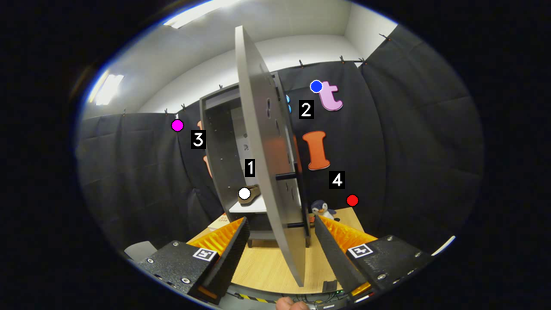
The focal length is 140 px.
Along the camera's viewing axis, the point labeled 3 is 108.3cm out.
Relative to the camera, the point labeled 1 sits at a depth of 60.6cm.
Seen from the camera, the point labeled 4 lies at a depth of 97.0cm.
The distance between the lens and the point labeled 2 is 88.8cm.
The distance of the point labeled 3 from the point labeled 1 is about 113.8cm.
